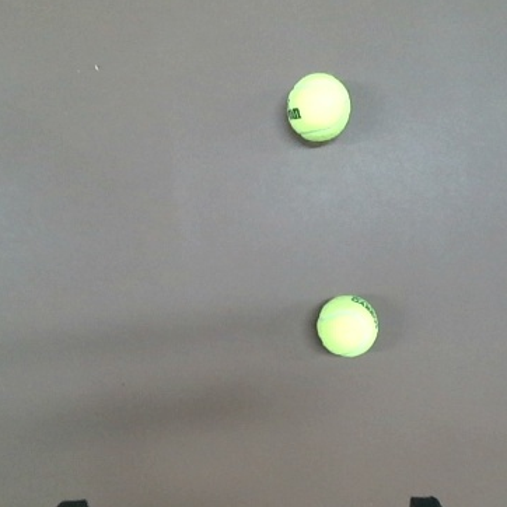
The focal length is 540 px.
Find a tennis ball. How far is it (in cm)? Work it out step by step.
Position in the image: (318, 105)
Endpoints: (318, 73), (318, 142)
Size in the image = 142 − 73 = 69 px
Actual size ≈ 6.8 cm
Depth = focal length × actual size ÷ size in the image = 540 × 6.8 ÷ 69 = 53.2 cm
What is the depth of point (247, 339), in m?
0.646
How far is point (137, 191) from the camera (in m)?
0.624
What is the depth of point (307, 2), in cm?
58.8
